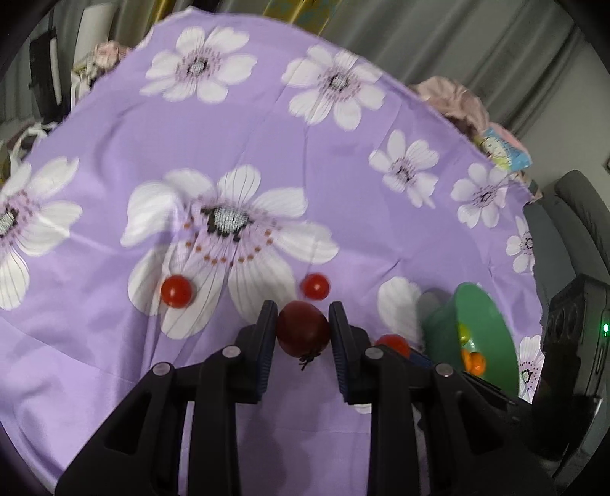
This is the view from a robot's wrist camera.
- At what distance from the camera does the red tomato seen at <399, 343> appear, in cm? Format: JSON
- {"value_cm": 15.2}
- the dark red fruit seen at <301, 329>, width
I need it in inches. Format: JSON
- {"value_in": 1.2}
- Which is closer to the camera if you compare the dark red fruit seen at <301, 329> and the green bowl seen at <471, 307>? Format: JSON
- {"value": "dark red fruit"}
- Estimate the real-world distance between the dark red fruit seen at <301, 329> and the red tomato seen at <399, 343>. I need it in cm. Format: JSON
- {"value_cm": 8.9}
